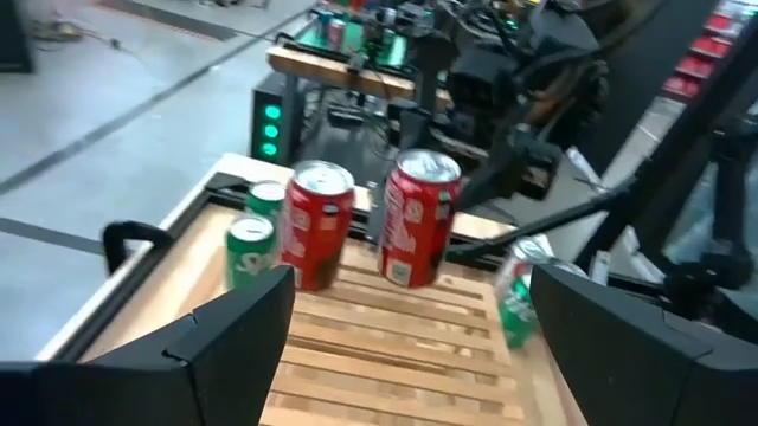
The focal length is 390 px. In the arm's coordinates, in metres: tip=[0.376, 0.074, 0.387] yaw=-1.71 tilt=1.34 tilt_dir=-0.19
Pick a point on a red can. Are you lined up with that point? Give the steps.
Red can: pixel (422, 191)
Going straight down, the gripper lands: below the picture
Offset right in the picture ≈ 0.039 m
Offset up in the picture ≈ 0.194 m
Picture right, in the arm's axes = (cos(yaw), sin(yaw)) = (cos(-1.71), sin(-1.71)) = (-0.139, -0.990)
Picture up, in the arm's axes = (-sin(yaw), cos(yaw)) = (0.990, -0.139)
Move = offset right × picture right + offset up × picture up = 0.039 × (-0.139, -0.990) + 0.194 × (0.990, -0.139) = (0.187, -0.066) m
Target = tip + move = (0.376, 0.074) + (0.187, -0.066) = (0.563, 0.008) m
Distance to move = √(0.187² + (-0.066)²) = 0.198 m
Lined up (within 0.02 m)? 0.198 ≥ 0.02, so no
